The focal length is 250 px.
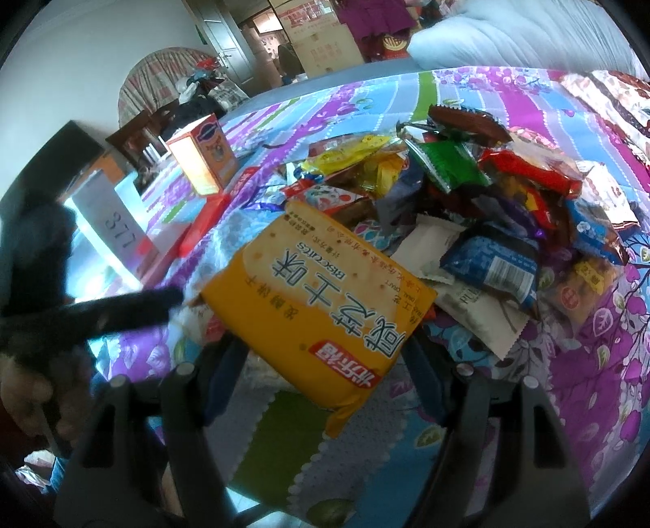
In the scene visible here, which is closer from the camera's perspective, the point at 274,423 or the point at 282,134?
the point at 274,423

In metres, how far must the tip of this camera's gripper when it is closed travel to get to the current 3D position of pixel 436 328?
0.075

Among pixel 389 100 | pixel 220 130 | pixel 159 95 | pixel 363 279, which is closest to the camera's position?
pixel 363 279

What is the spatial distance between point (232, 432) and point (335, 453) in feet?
0.260

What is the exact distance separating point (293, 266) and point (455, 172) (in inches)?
5.63

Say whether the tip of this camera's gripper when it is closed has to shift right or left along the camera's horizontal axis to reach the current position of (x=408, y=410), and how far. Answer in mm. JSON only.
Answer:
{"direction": "right", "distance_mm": 50}

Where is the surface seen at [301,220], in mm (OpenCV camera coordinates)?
(-9, -17, 112)

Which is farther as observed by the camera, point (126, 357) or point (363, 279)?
point (126, 357)

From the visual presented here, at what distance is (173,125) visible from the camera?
60.72 inches

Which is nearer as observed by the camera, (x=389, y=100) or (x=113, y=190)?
(x=113, y=190)

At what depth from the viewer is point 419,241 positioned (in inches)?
6.68

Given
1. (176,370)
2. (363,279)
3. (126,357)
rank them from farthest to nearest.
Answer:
(126,357) → (363,279) → (176,370)

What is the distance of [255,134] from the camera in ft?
2.010

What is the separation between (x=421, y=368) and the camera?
0.266 feet

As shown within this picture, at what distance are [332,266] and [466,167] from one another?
0.147m

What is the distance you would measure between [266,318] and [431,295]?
69 millimetres

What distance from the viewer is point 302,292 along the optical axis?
94mm

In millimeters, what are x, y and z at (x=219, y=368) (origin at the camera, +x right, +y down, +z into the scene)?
(-35, 38, 75)

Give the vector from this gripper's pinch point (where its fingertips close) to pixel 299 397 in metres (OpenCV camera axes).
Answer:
(-0.015, 0.056, 0.019)

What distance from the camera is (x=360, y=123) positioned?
0.414 meters

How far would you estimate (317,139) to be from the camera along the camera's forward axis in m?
0.409

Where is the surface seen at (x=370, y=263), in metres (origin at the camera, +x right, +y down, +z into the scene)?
(0.021, 0.002, 0.103)

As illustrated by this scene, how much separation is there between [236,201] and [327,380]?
0.327 metres

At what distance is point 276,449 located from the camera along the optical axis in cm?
12.7

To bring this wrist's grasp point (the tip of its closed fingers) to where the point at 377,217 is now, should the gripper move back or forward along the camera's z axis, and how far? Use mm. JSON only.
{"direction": "forward", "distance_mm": 91}

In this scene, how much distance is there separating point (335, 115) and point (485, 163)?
17.21 inches

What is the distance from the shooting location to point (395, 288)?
0.099 metres
